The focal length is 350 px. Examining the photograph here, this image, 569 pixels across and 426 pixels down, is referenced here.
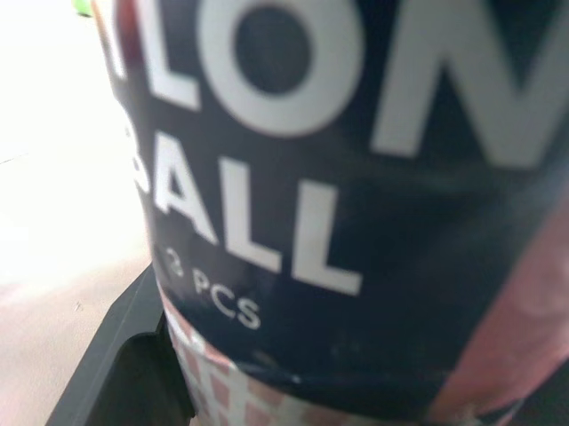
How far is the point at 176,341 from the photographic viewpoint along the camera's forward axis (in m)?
0.062

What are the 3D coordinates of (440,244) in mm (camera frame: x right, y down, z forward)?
(20, 4, 45)

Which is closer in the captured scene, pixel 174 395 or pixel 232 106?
pixel 232 106

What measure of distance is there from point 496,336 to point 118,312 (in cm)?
6.3

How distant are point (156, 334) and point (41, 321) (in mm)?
57

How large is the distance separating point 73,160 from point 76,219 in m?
0.051

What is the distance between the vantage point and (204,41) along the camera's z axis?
0.043 m

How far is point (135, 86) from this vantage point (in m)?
0.049

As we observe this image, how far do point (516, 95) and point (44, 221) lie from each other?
5.98 inches

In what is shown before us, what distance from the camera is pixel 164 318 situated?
6.3 centimetres

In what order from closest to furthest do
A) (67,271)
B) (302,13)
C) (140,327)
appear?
(302,13)
(140,327)
(67,271)

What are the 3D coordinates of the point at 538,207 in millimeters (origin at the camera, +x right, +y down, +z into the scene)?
(32, -1, 43)

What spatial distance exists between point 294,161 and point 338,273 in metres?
0.017

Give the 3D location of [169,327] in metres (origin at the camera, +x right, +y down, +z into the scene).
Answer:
(-0.021, 0.021, 0.062)

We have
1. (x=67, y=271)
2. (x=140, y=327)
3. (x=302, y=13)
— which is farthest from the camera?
(x=67, y=271)

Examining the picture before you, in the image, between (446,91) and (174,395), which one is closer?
(446,91)

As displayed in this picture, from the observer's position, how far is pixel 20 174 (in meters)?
0.158

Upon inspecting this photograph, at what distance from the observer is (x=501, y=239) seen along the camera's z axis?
0.045m

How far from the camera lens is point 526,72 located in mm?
38

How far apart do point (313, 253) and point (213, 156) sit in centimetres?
1.9

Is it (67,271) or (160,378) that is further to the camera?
(67,271)

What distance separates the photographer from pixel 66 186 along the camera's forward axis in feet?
0.502

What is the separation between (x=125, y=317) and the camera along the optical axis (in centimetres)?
6.2
